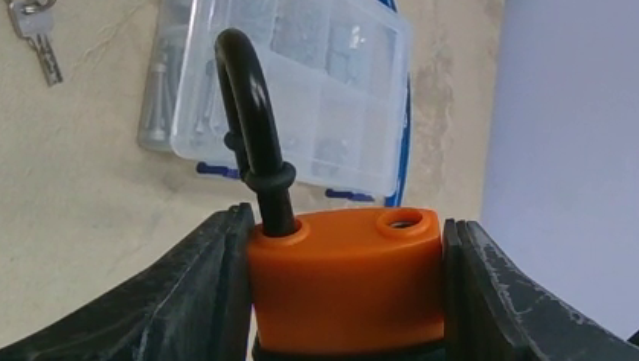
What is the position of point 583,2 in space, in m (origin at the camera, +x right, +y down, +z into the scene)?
(0.323, -0.218, 0.759)

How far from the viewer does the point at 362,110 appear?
0.447 m

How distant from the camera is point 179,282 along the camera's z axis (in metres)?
0.103

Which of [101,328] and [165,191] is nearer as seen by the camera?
[101,328]

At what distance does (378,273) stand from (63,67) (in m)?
0.235

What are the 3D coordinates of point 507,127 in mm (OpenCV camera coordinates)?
(228, -65, 774)

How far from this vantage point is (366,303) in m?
0.137

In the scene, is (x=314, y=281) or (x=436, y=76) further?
(x=436, y=76)

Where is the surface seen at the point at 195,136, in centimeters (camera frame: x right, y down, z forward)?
(-6.0, -2.3, 33.2)

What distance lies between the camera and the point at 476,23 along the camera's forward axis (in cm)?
69.2

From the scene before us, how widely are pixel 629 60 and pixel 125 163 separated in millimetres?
591

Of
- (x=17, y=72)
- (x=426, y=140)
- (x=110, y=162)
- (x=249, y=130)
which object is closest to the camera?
(x=249, y=130)

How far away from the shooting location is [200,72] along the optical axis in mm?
334

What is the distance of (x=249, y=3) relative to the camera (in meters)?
0.351

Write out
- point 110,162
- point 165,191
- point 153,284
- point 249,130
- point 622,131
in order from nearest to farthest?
point 153,284, point 249,130, point 110,162, point 165,191, point 622,131

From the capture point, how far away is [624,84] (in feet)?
2.310

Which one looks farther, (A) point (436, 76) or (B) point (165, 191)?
(A) point (436, 76)

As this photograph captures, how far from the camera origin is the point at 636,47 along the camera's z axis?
0.707 meters

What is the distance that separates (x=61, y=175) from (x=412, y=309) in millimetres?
231

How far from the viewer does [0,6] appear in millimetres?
291

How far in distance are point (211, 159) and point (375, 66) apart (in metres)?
0.165

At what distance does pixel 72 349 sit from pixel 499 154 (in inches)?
28.91

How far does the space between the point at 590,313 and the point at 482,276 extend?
0.633m
